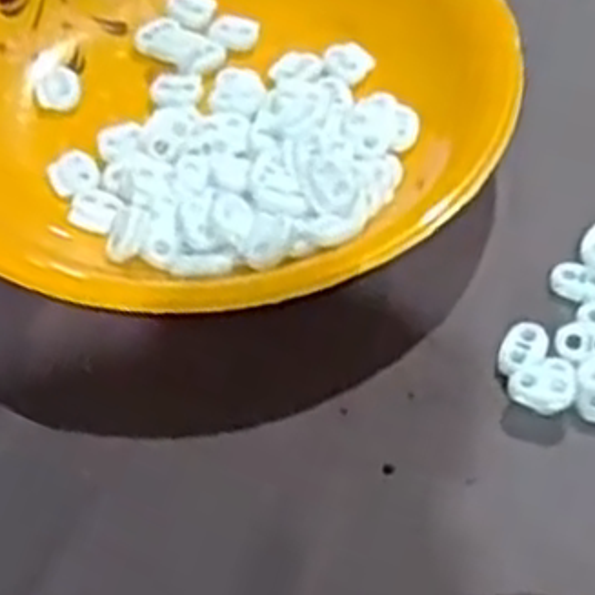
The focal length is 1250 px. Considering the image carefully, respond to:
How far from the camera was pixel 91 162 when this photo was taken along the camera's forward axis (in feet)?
1.626

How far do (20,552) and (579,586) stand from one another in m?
0.178

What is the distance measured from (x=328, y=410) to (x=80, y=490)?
8.9 centimetres

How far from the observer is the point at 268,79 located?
0.526m

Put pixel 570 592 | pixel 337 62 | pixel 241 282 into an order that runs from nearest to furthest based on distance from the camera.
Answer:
pixel 570 592
pixel 241 282
pixel 337 62

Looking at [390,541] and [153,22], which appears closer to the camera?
[390,541]

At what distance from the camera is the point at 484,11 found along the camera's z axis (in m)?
0.505

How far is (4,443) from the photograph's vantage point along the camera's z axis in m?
0.421

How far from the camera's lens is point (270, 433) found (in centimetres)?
42.5

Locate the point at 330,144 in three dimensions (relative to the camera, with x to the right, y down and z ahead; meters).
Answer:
(0.012, -0.057, 0.471)

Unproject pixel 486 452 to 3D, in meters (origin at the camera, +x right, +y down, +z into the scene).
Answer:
(0.063, 0.052, 0.420)

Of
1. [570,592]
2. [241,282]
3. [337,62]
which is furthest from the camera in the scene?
[337,62]

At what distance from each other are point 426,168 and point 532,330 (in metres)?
0.075

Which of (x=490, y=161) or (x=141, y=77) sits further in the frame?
(x=141, y=77)

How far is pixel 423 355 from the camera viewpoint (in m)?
0.444

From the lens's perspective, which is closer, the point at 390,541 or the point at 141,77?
the point at 390,541

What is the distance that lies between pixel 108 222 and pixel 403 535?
0.165 metres

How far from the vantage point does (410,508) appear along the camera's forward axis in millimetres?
410

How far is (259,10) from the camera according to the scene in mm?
557

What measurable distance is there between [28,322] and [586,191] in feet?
0.728

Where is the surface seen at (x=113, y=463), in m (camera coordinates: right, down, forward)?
(-0.062, 0.056, 0.415)

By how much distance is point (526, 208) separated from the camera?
0.493 meters

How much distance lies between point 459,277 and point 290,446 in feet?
0.330
